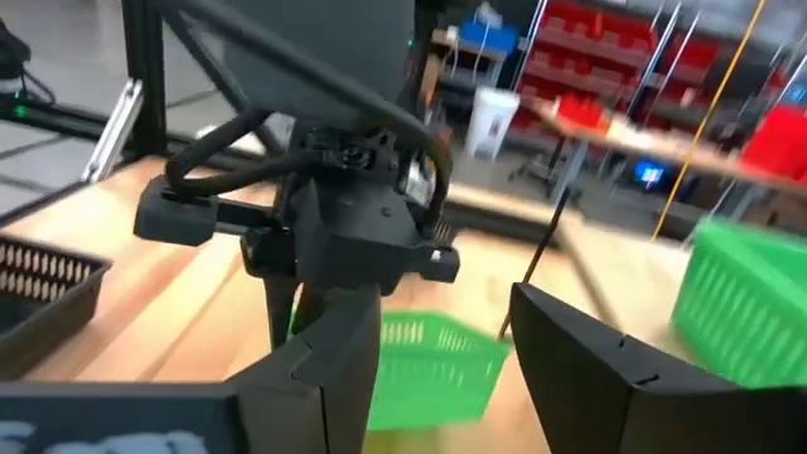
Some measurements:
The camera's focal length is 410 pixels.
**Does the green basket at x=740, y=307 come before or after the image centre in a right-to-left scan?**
before

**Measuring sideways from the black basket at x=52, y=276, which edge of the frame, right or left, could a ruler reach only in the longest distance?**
right

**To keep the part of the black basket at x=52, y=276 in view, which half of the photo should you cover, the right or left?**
right

